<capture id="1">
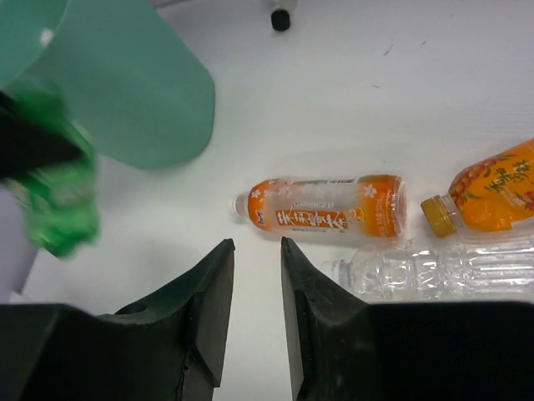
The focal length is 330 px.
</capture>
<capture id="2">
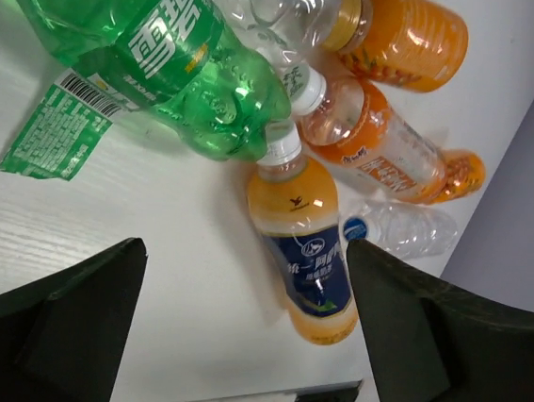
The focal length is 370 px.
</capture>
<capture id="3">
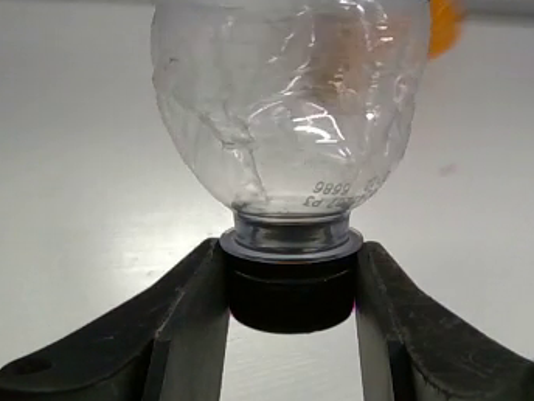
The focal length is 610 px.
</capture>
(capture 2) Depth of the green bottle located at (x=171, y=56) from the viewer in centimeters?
13.7 cm.
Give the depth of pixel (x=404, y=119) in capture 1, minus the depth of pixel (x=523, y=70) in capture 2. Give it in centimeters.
-21.7 cm.
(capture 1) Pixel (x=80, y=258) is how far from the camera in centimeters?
61.3 cm.
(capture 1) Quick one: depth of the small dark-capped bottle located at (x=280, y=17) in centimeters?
51.4 cm.
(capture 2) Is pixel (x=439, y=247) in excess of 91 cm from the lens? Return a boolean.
False
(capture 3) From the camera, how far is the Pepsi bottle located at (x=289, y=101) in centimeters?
10.9 cm.
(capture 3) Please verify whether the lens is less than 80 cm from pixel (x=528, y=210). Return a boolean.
True
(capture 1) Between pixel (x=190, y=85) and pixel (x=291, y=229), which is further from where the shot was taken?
Pixel (x=190, y=85).
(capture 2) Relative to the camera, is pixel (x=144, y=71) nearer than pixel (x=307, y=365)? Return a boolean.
True
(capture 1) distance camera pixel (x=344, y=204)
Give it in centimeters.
33.2 cm.
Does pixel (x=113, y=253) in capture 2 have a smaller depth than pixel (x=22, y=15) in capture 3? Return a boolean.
True
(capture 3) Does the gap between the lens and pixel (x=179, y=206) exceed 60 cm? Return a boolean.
False
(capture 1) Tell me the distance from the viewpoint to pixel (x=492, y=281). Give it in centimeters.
30.2 cm.
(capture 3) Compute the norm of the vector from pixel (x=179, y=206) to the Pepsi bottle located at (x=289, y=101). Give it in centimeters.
30.4 cm.
